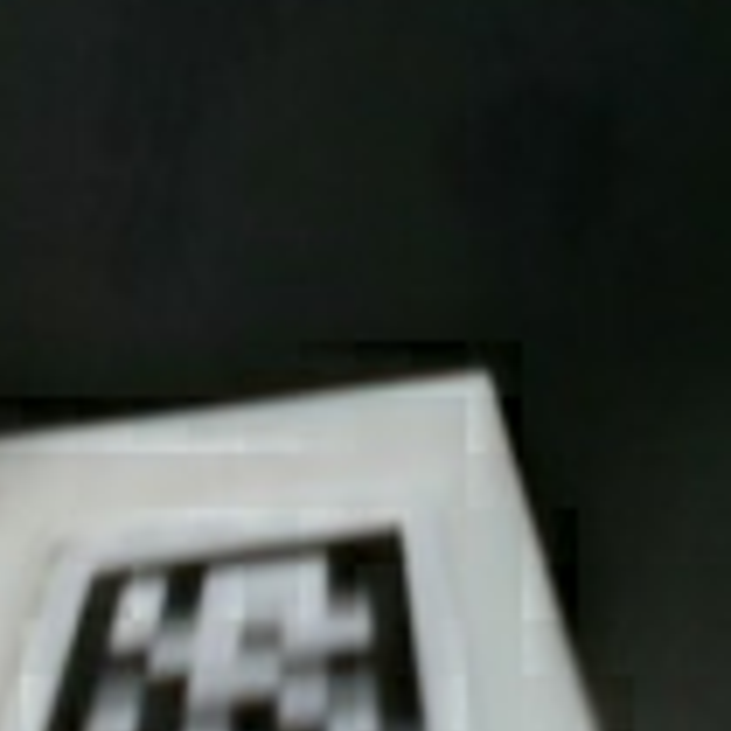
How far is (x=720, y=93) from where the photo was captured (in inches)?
3.47

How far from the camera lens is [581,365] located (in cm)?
9.1

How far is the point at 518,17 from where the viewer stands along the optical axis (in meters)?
0.087

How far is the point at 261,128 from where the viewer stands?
0.287ft

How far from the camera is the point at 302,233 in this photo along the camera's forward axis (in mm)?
89

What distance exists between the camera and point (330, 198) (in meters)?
0.089

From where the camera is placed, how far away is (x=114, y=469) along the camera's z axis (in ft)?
0.293

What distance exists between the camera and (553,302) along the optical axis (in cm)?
9.0

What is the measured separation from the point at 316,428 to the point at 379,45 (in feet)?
0.059

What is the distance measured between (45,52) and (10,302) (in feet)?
0.039

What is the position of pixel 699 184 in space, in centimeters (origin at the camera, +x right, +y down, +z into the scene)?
(2.7, -0.8, 8.9)

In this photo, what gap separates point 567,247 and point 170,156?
0.032m

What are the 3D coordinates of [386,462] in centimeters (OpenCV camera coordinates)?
(0.2, 0.4, 8.7)

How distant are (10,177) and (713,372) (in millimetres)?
58

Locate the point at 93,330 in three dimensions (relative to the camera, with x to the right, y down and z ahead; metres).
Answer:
(-0.022, -0.002, 0.090)

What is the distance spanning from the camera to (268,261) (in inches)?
3.51

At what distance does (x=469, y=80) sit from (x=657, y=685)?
3.4 centimetres
